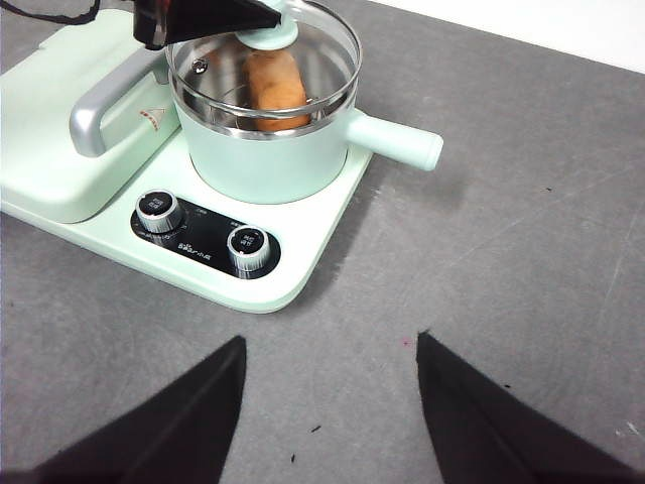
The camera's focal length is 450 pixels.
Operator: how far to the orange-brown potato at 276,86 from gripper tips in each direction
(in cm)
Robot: 4.5 cm to the left, 5.5 cm up and 28.9 cm forward
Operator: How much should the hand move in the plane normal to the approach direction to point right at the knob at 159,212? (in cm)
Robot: 13.9 cm to the left and 4.0 cm down
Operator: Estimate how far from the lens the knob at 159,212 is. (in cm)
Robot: around 37.0 cm
